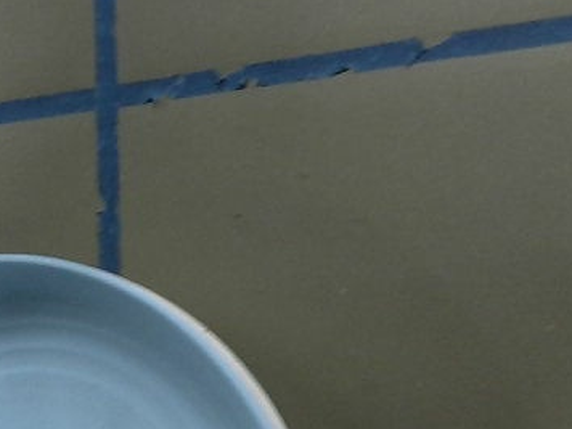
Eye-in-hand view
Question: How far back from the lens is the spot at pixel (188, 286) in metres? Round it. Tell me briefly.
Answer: Depth: 0.29 metres.

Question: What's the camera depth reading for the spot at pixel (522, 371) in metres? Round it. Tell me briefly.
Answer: 0.26 metres.

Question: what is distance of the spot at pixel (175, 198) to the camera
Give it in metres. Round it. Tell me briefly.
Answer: It's about 0.30 metres away.

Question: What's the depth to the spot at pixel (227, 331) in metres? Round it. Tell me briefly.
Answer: Close to 0.28 metres.

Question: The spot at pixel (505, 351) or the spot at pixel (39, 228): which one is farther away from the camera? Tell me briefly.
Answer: The farther one is the spot at pixel (39, 228).

